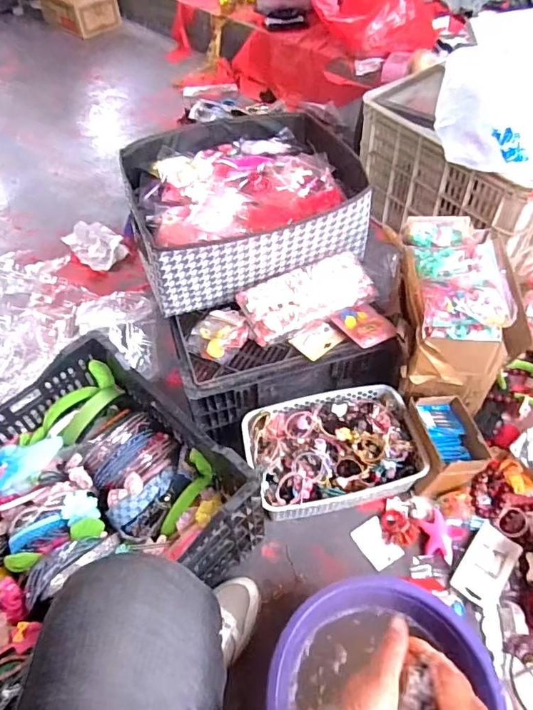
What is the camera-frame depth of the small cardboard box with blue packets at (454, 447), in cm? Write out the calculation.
Edge pixels: (435, 396), (435, 498)
Real size across the view: about 17.5 cm
Size in pixels = 498 - 396 = 102 px
Focal length: about 490 px
Distance = focal length * real size / size in pixels = 490 * 17.5 / 102 = 84.1 cm
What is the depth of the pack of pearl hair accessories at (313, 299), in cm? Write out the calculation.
Edge pixels: (246, 321), (364, 269)
Real size across the view: about 22.6 cm
Size in pixels = sqrt((364 - 246)^2 + (321 - 269)^2) = 129 px
Distance = focal length * real size / size in pixels = 490 * 22.6 / 129 = 85.8 cm
